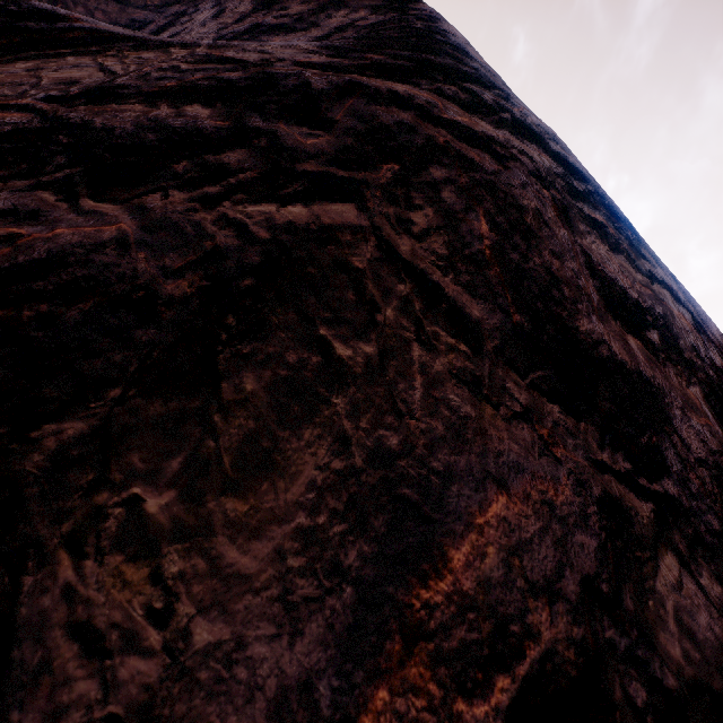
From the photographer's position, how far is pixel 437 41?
145 inches

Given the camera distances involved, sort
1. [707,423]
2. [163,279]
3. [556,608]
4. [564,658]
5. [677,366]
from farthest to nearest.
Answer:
[677,366] > [707,423] > [163,279] > [556,608] > [564,658]

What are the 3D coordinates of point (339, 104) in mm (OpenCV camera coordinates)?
(-97, -1129, 1588)

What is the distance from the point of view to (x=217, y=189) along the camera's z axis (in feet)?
3.66

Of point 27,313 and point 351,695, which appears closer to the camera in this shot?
point 351,695

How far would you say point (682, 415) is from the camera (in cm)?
130

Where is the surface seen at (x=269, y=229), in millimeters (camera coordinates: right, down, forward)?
(-267, -381, 1048)

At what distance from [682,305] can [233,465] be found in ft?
7.58

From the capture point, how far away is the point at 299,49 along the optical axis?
2.33m

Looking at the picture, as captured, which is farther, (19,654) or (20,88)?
(20,88)

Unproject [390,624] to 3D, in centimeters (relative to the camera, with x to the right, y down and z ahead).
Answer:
(5, 44, 60)

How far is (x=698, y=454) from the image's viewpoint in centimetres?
123

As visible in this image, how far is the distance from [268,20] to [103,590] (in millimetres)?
7443

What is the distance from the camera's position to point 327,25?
5227mm

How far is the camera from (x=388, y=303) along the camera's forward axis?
103 centimetres

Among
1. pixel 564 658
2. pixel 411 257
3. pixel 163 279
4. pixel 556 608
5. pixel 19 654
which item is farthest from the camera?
pixel 411 257

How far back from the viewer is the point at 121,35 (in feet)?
6.67

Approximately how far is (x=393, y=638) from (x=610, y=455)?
852mm

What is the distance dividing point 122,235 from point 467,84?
232cm

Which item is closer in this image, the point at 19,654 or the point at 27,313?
the point at 19,654

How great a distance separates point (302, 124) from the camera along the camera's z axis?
1.43 metres

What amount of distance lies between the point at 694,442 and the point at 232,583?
1.52 metres

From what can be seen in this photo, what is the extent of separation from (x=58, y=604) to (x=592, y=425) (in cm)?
128
